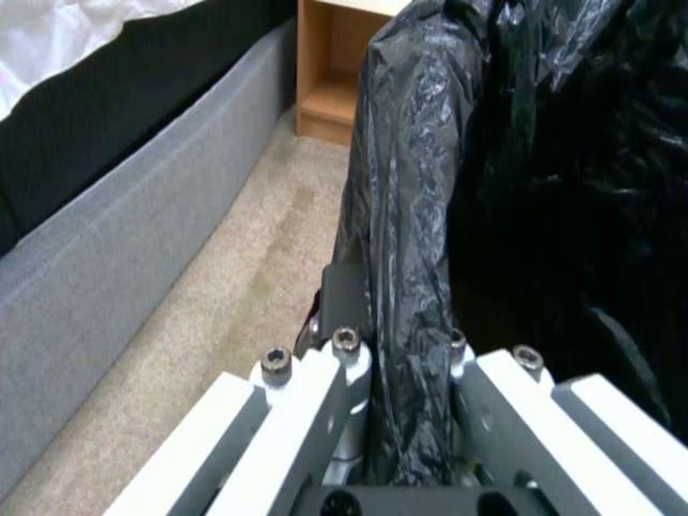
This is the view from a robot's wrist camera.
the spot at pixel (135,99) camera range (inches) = 20
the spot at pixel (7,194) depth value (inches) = 14
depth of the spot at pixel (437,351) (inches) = 4
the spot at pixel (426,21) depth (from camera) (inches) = 5
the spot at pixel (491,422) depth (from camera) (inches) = 3
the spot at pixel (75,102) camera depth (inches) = 16
